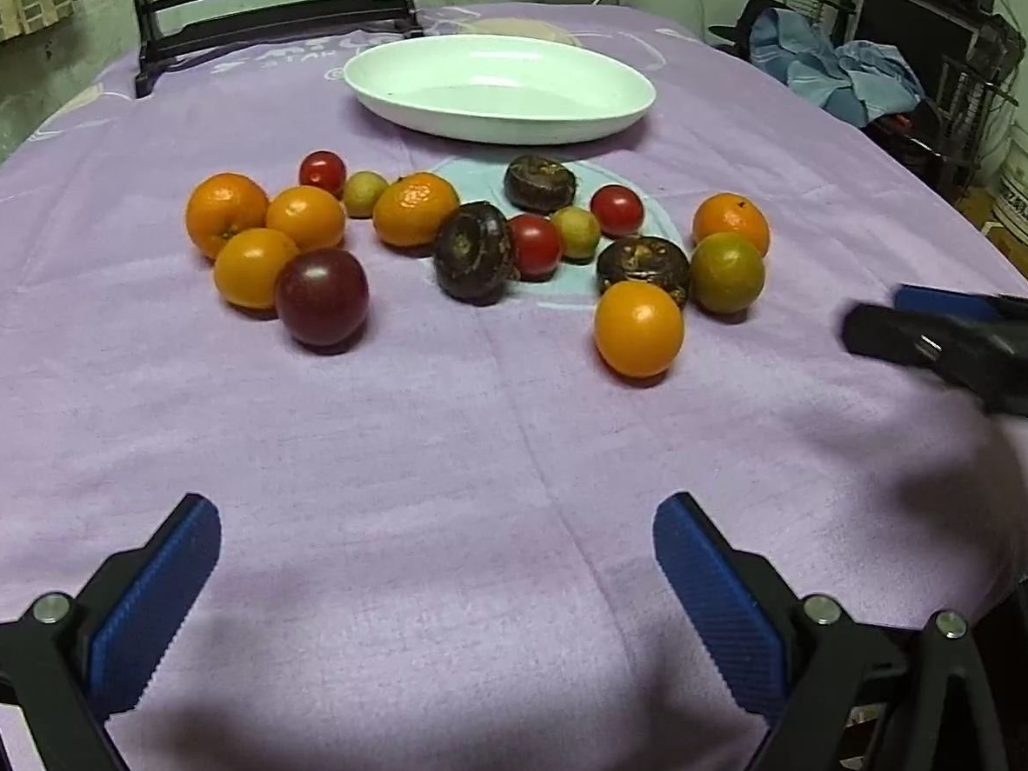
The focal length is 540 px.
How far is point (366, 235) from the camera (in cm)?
26.9
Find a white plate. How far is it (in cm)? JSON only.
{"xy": [476, 88], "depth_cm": 42.7}
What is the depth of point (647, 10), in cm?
114.8
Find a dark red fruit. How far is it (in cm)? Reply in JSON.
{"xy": [533, 233], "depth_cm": 23.1}
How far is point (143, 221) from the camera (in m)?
0.288
